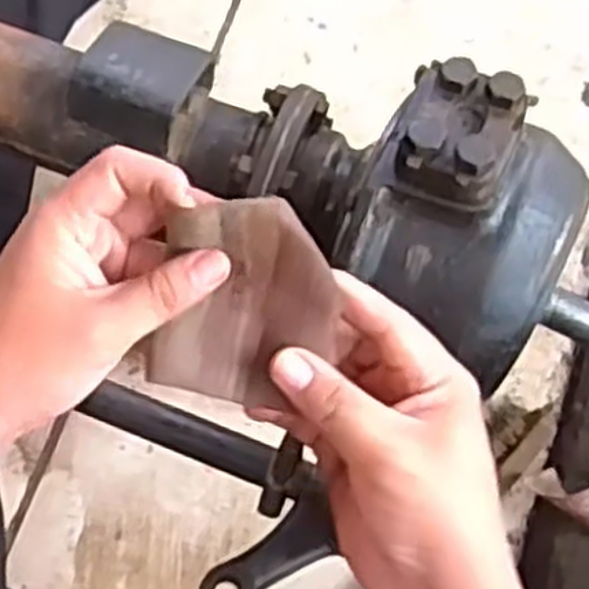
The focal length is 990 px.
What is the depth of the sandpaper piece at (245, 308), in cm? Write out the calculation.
Endpoints: (245, 199), (246, 409)
Actual span ≈ 9.2 cm
Apparent span = √((246 - 245)² + (409 - 199)²) = 210 px
Depth = focal length · actual span / apparent span = 990 · 9.2 / 210 = 43.4 cm
